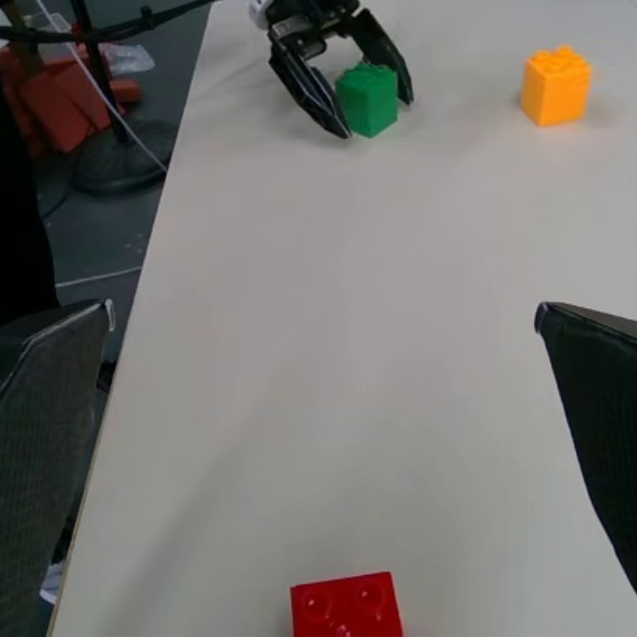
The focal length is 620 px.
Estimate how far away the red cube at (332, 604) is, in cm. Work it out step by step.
Actual size ≈ 3.2 cm
Edges: (292, 604), (397, 604)
Size in pixels = 397 - 292 = 105 px
Distance = focal length · actual size / size in pixels = 620 · 3.2 / 105 = 18.9 cm
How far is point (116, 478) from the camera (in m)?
0.255
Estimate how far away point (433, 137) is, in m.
0.418
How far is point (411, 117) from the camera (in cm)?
43.9
